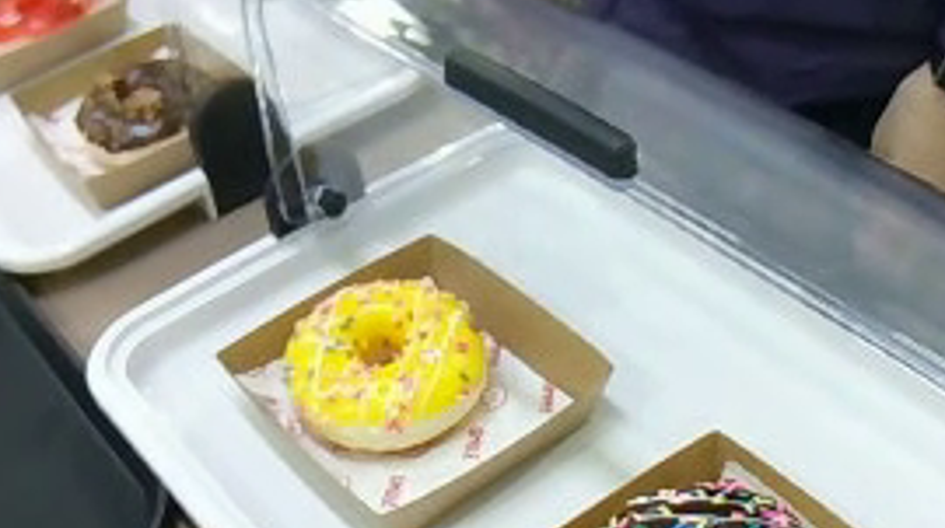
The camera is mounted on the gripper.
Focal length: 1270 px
| object width the yellow donut at (386, 365) | 8.9 centimeters |
| the yellow donut at (386, 365) distance from the shallow brown cardboard holder at (533, 333) | 7.2 centimeters |
